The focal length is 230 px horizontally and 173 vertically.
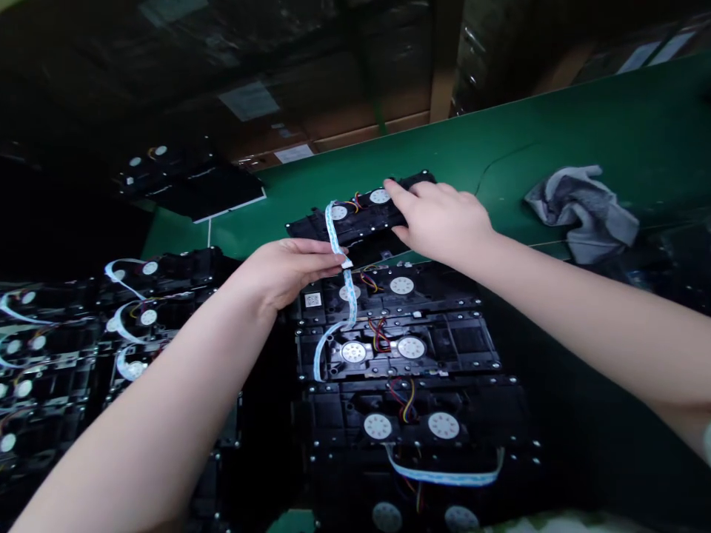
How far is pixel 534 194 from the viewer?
1.304ft

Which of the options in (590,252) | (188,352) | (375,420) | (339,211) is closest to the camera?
(188,352)

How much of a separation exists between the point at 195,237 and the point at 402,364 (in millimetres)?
593

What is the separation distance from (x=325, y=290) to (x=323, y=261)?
0.268ft

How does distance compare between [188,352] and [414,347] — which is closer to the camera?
[188,352]

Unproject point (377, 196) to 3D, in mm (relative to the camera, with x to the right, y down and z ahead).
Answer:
(25, -105, 264)

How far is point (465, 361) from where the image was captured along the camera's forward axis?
228 mm

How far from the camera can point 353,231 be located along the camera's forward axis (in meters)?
0.289

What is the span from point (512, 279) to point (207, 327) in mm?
238

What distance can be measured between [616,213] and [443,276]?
297 millimetres

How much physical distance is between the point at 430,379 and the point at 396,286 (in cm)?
13.0

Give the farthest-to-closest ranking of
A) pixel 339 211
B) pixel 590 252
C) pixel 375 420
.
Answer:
pixel 590 252 > pixel 339 211 > pixel 375 420

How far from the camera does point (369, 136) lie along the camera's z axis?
0.585 m

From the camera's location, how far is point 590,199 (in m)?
0.327

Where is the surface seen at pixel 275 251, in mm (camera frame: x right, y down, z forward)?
(-71, -18, 208)

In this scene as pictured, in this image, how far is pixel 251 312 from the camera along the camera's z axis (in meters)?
0.189

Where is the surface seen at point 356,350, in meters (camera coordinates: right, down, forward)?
(0.000, 0.108, 0.229)

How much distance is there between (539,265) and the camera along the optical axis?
0.595 feet

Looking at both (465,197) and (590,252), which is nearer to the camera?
(465,197)

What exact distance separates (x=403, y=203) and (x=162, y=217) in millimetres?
672

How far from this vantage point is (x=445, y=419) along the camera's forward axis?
194mm

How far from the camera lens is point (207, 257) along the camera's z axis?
0.338 meters
